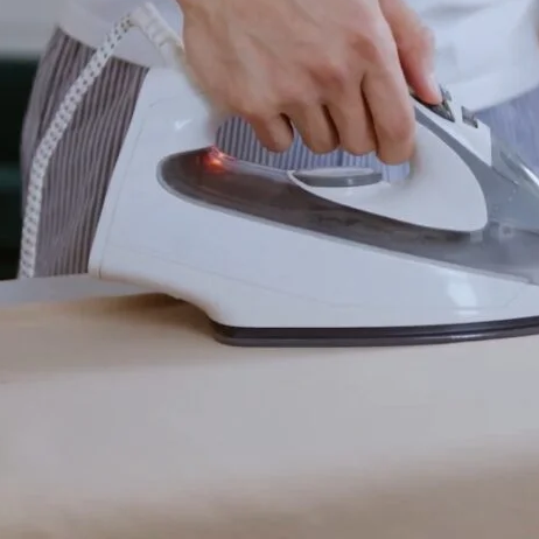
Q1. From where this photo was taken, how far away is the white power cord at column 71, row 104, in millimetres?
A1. Its depth is about 1003 mm.

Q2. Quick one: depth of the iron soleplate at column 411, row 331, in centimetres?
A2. The camera is 92.9 cm from the iron soleplate at column 411, row 331.

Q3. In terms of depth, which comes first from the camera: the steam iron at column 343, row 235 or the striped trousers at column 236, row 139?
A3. The steam iron is nearer.

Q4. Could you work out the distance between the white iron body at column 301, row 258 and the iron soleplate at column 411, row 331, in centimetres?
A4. roughly 7.2 cm

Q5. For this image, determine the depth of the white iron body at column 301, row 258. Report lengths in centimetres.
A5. Around 94.2 cm.

